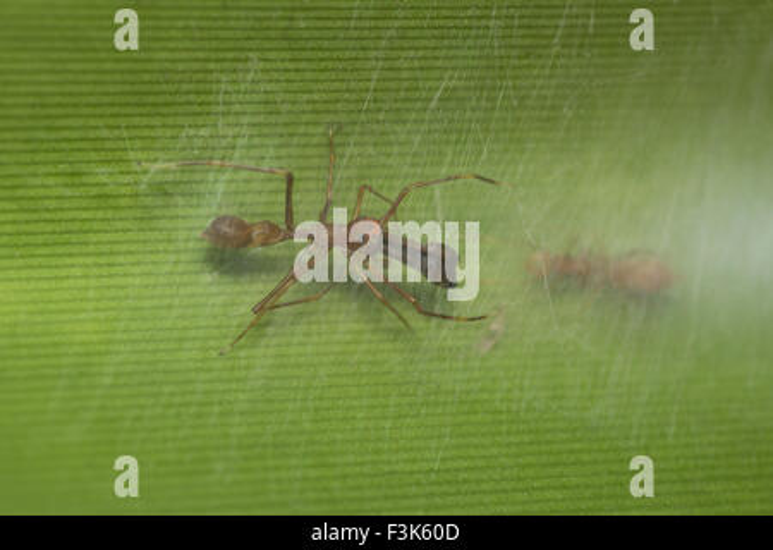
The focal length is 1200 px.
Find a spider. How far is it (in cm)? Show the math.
Position in the image: (277, 234)
Edge pixels: (157, 165), (452, 258)
Apparent span = √((452 - 157)² + (258 - 165)²) = 309 px
True span ≈ 1.2 cm
Depth = focal length × true span / apparent span = 1200 × 1.2 / 309 = 4.7 cm
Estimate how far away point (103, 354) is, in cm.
4.7
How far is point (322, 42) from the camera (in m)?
0.049
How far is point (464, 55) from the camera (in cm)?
4.9
